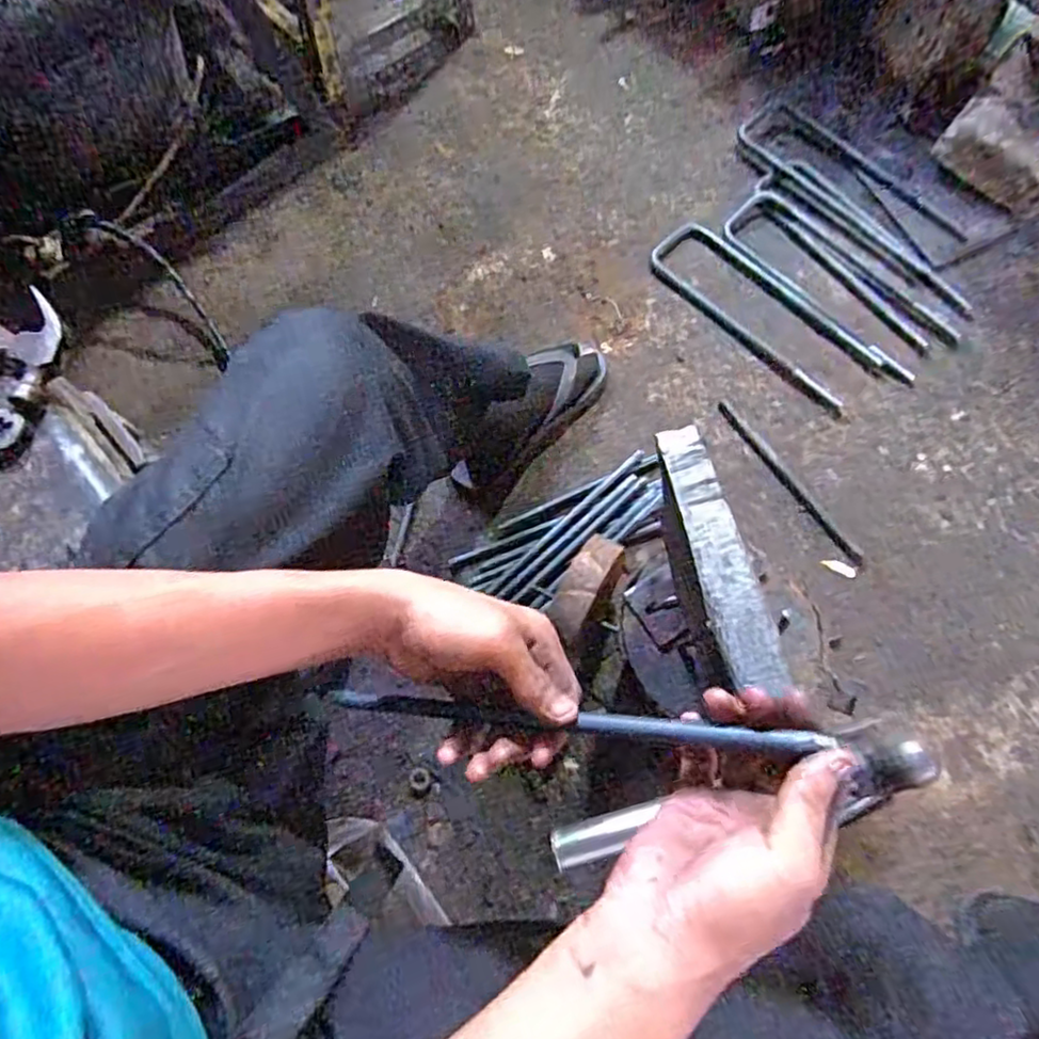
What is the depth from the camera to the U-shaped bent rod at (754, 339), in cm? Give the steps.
Edges: (650, 254), (843, 407)
Real span across the line of sight ~ 36.8 cm
Span in pixels = sqrt((843 - 650)**2 + (407 - 254)**2) = 246 px
Focal length ~ 690 px
Distance = focal length * real span / span in pixels = 690 * 36.8 / 246 = 103.2 cm
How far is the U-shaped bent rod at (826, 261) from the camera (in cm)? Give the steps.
Edges: (743, 203), (925, 354)
Real span across the line of sight ~ 35.6 cm
Span in pixels = sqrt((925 - 743)**2 + (354 - 203)**2) = 236 px
Distance = focal length * real span / span in pixels = 690 * 35.6 / 236 = 104.1 cm
